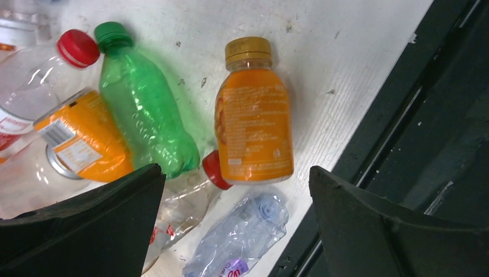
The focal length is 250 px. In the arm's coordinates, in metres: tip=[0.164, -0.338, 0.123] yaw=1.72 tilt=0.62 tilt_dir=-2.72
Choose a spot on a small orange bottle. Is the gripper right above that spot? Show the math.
Small orange bottle: at (252, 115)
Going straight down, the gripper lands at: (247, 148)
Offset right in the image ≈ 0.002 m
Offset up in the image ≈ 0.024 m
Image right, in the arm's axes = (cos(yaw), sin(yaw)) = (cos(1.72), sin(1.72)) = (-0.149, 0.989)
Image up, in the arm's axes = (-sin(yaw), cos(yaw)) = (-0.989, -0.149)
Move = offset right * image right + offset up * image up = 0.002 * (-0.149, 0.989) + 0.024 * (-0.989, -0.149) = (-0.024, -0.002) m
Goal = tip + move = (0.164, -0.338) + (-0.024, -0.002) = (0.140, -0.340) m
Distance to move = sqrt((-0.024)^2 + (-0.002)^2) = 0.024 m
Lined up (within 0.02 m)? 0.024 >= 0.02, so no
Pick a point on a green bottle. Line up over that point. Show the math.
Green bottle: at (135, 89)
Going straight down, the gripper lands at: (247, 148)
Offset right in the image ≈ -0.105 m
Offset up in the image ≈ 0.041 m
Image right, in the arm's axes = (cos(yaw), sin(yaw)) = (cos(1.72), sin(1.72)) = (-0.149, 0.989)
Image up, in the arm's axes = (-sin(yaw), cos(yaw)) = (-0.989, -0.149)
Move = offset right * image right + offset up * image up = -0.105 * (-0.149, 0.989) + 0.041 * (-0.989, -0.149) = (-0.025, -0.110) m
Goal = tip + move = (0.164, -0.338) + (-0.025, -0.110) = (0.139, -0.448) m
Distance to move = sqrt((-0.025)^2 + (-0.110)^2) = 0.113 m
Lined up before moving (within 0.02 m)? 0.113 >= 0.02, so no
